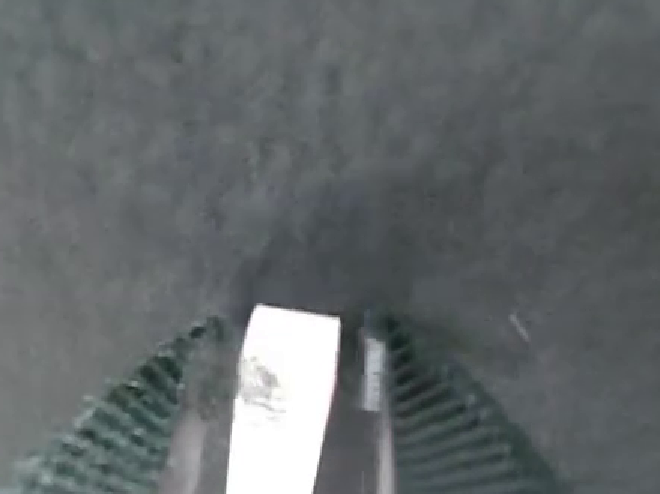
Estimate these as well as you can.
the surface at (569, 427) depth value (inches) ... 5.2
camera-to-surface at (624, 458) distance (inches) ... 5.3
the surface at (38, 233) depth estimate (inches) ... 4.9
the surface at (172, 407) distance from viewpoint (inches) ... 4.1
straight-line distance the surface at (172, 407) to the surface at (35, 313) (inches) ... 1.9
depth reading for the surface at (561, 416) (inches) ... 5.2
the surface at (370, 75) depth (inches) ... 4.1
